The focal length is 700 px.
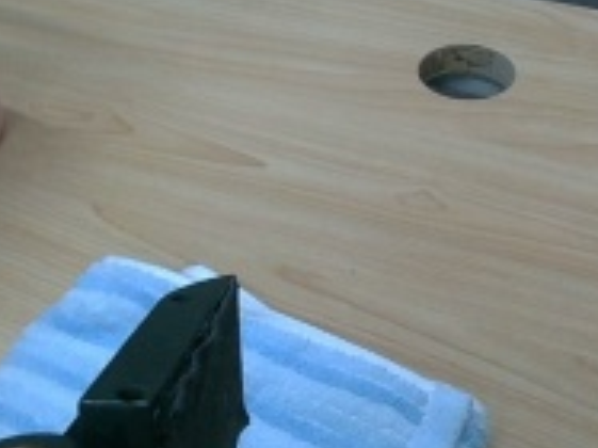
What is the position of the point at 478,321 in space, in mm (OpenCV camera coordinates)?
(65, 35, 245)

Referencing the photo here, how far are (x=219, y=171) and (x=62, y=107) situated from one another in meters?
0.100

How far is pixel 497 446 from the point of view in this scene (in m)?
0.210

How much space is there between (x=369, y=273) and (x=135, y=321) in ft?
0.287

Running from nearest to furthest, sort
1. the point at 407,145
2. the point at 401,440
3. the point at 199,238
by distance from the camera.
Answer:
the point at 401,440 → the point at 199,238 → the point at 407,145

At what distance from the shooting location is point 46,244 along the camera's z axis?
29.5cm

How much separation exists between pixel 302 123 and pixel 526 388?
169 millimetres

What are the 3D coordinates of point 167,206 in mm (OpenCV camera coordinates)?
(-55, -7, 304)

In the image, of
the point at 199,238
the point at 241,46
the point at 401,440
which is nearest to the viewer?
the point at 401,440

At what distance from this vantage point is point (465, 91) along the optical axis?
0.343m

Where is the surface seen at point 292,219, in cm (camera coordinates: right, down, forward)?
(-0.2, -0.2, 29.2)

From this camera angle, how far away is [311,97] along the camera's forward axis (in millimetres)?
351

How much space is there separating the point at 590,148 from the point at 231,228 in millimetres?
163

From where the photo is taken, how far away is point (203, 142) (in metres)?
0.333

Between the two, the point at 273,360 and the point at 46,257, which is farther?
the point at 46,257

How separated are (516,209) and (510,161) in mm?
30

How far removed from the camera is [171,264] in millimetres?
280

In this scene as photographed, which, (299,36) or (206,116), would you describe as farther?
(299,36)

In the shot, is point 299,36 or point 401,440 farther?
point 299,36

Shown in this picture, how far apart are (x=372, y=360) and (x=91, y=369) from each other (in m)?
0.091

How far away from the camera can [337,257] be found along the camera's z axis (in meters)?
0.274

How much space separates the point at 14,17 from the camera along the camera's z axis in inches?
16.98

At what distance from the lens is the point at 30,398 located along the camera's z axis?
22.2 centimetres
